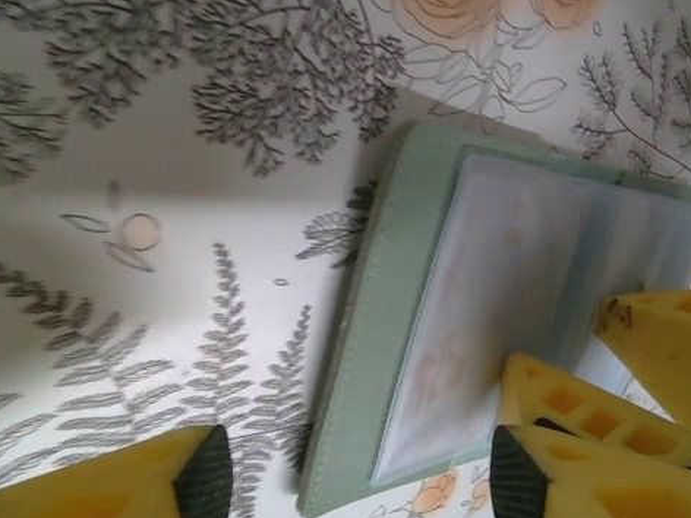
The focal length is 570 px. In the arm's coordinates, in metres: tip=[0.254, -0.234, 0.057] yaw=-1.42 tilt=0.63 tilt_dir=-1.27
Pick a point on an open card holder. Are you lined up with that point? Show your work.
Open card holder: at (382, 360)
Spot straight below the gripper: (246, 343)
Gap right in the image: about 0.034 m
Gap up in the image: about -0.015 m
Image right, in the arm's axes = (cos(yaw), sin(yaw)) = (cos(-1.42), sin(-1.42)) = (0.150, -0.989)
Image up, in the arm's axes = (-sin(yaw), cos(yaw)) = (0.989, 0.150)
Move = gap right * image right + gap up * image up = 0.034 * (0.150, -0.989) + (-0.015) * (0.989, 0.150) = (-0.010, -0.036) m
New position = tip + move = (0.254, -0.234) + (-0.010, -0.036) = (0.244, -0.270) m
Length of the move = sqrt((-0.010)^2 + (-0.036)^2) = 0.037 m
Lined up (within 0.02 m)? 0.037 >= 0.02, so no
